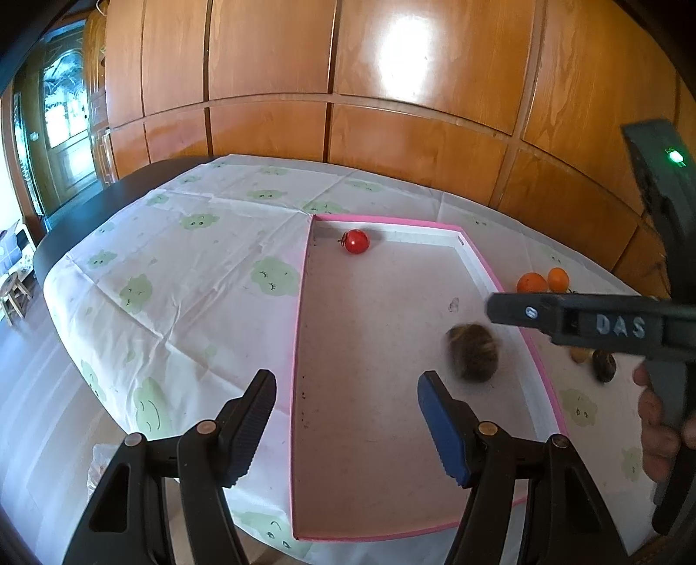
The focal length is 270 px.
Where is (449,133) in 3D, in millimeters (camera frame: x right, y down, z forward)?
(199, -325, 409)

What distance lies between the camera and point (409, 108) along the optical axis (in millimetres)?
405

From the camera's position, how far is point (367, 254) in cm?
28.8

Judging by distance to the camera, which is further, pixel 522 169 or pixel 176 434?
pixel 522 169

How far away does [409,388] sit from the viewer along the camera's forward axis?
0.182 metres

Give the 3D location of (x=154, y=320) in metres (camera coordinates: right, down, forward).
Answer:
(-0.178, 0.016, 0.202)

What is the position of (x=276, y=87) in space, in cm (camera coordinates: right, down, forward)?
(-15.7, -48.5, 43.9)

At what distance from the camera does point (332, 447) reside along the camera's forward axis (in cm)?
14.9

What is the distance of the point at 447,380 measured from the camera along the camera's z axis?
0.188 meters

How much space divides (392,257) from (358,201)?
0.485 ft

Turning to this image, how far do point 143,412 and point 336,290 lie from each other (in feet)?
0.651

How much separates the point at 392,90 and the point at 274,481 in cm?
59.1

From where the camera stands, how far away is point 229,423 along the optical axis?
7.3 centimetres

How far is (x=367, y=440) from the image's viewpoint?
0.153 metres

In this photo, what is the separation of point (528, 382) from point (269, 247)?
0.959 feet

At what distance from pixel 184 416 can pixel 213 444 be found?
119mm

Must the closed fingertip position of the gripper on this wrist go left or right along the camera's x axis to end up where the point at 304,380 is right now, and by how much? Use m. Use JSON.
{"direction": "left", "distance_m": 0.029}

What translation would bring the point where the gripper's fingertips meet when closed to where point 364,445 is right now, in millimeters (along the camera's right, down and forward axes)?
(12, 55, 20)

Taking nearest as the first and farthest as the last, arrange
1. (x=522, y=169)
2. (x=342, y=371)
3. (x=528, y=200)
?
(x=342, y=371) < (x=522, y=169) < (x=528, y=200)

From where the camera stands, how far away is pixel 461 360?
0.176 meters

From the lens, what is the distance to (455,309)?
24.2cm

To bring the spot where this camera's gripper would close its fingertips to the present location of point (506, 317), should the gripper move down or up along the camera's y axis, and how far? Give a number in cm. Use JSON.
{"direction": "up", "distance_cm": 2.6}

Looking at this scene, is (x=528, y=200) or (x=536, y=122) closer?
(x=536, y=122)

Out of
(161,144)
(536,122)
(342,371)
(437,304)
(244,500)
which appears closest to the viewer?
(244,500)

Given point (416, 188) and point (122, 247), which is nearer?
point (122, 247)

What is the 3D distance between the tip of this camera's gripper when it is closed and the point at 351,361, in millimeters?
64

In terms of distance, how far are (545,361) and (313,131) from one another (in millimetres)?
592
